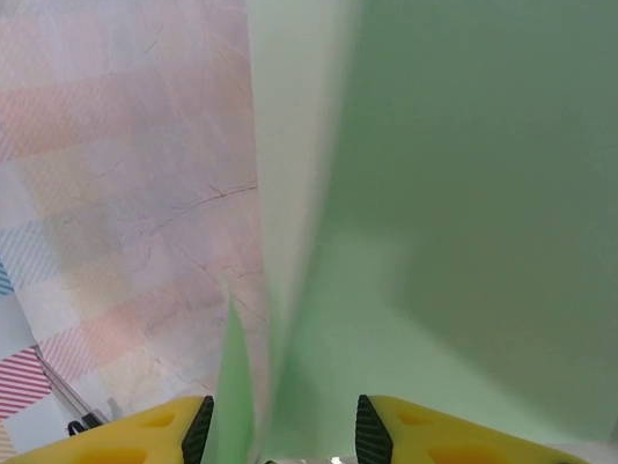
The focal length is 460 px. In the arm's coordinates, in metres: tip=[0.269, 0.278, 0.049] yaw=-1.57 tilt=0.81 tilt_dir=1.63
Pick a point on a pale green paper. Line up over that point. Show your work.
Pale green paper: at (480, 279)
Going straight down, the gripper lands at: (394, 333)
Error right in the picture ≈ 0.018 m
Error up in the picture ≈ 0.024 m
Picture right, in the arm's axes = (cos(yaw), sin(yaw)) = (cos(-1.57), sin(-1.57)) = (0.001, -1.000)
Picture up, in the arm's axes = (-sin(yaw), cos(yaw)) = (1.000, 0.001)
Move = error right × picture right + error up × picture up = 0.018 × (0.001, -1.000) + 0.024 × (1.000, 0.001) = (0.024, -0.018) m
Target = tip + move = (0.269, 0.278) + (0.024, -0.018) = (0.293, 0.260) m
Distance to move = √(0.024² + (-0.018)²) = 0.030 m
Lined up to begin with (within 0.02 m)? 0.030 ≥ 0.02, so no
